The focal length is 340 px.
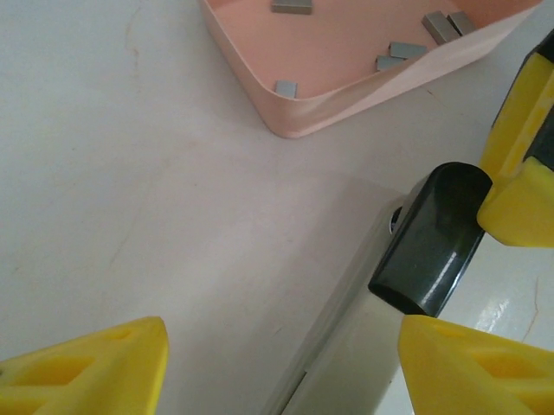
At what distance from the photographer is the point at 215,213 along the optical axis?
179 millimetres

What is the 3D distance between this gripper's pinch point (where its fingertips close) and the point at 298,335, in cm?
7.1

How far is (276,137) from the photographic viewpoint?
0.646 feet

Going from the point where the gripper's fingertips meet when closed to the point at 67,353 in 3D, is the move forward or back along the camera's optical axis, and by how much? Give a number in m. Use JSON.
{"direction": "back", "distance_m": 0.022}

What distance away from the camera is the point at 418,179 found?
19.1cm

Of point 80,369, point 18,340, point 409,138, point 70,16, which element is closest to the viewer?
point 80,369

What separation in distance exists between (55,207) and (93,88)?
3.05 inches

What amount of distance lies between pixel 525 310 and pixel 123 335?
183mm

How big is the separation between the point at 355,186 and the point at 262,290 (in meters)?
0.076

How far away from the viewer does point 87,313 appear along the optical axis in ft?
0.521

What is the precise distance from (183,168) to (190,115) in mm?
35

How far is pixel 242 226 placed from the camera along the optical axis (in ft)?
0.581

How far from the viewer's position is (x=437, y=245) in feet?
0.387

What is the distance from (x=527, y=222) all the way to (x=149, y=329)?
0.111m

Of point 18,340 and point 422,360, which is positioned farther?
point 18,340

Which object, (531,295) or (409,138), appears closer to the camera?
(531,295)

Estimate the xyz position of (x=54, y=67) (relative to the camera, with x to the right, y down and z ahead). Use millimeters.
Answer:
(-138, -87, 209)

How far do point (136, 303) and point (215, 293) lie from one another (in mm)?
37

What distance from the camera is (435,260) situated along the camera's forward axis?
11.6 cm

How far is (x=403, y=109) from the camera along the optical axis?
8.20 inches

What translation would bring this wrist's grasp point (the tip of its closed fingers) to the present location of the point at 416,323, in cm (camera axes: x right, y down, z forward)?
(3.3, -0.6, -1.0)

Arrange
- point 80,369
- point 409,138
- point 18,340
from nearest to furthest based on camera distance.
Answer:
point 80,369, point 18,340, point 409,138

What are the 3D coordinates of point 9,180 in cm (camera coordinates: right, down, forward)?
(-14.4, -1.4, 18.1)

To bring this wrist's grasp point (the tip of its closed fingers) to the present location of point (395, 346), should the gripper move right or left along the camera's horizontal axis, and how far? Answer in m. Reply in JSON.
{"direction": "right", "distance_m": 0.041}

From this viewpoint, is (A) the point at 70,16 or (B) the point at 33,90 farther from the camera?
(A) the point at 70,16

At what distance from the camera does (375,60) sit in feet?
0.716

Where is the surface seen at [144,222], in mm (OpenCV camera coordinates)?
(-69, 8, 176)
